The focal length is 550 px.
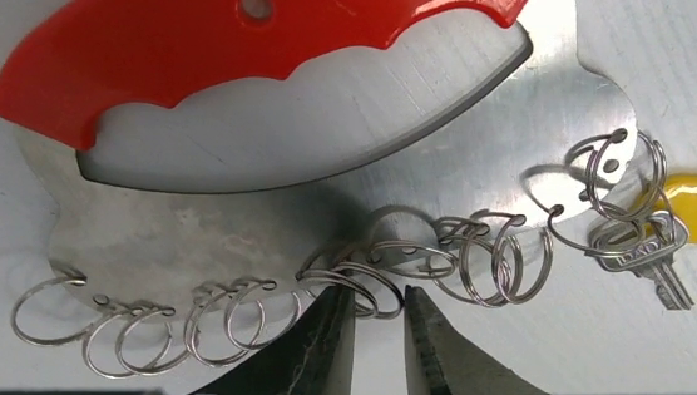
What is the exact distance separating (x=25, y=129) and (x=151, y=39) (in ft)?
0.13

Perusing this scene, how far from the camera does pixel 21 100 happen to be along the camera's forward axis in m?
0.12

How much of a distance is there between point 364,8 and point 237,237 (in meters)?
0.07

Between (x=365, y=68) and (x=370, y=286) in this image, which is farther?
(x=370, y=286)

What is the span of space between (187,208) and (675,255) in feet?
0.46

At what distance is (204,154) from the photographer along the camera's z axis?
13.0 centimetres

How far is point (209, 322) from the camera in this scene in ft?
0.52

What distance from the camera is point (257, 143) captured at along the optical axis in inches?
5.08

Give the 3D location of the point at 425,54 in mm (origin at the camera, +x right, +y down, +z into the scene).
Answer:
(17, -30, 118)

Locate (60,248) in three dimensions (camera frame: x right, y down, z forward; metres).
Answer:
(-0.074, 0.014, 0.145)

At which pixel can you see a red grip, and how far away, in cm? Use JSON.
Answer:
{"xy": [258, 13], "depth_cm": 10.7}

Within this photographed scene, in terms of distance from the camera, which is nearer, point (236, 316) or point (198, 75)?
point (198, 75)

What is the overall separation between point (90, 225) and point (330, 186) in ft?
0.20

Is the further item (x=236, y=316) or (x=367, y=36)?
(x=236, y=316)

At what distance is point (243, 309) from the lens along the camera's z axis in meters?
0.16

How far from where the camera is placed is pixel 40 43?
4.35 inches

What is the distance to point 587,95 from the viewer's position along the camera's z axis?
12.4cm

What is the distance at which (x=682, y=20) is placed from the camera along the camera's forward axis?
0.379 ft

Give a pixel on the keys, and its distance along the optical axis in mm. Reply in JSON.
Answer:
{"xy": [666, 281], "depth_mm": 161}
